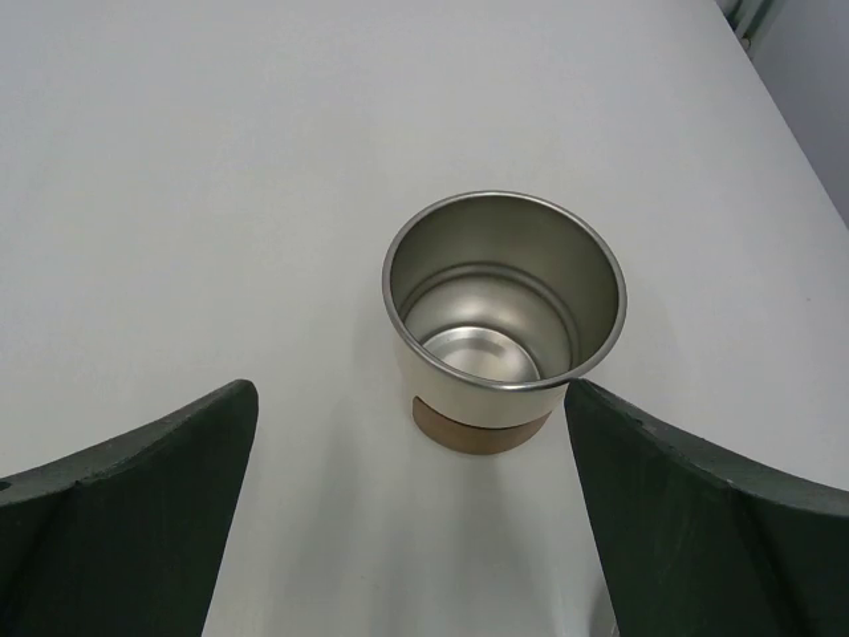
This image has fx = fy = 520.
(1) How far is the steel cup located at <503, 313> from where the fingertips are (metres)? Number only.
Solution: 0.093
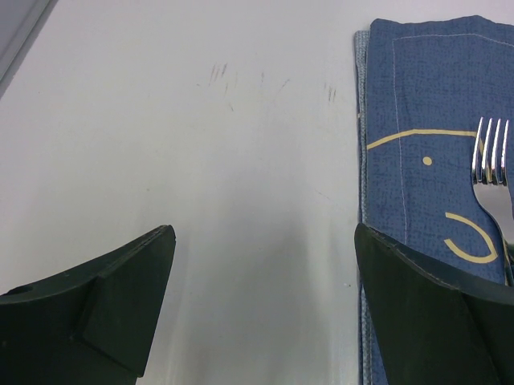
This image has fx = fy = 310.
(2) How far is the fork located at <491, 156> from where the fingertips are (metres)? Number only.
Solution: 0.183
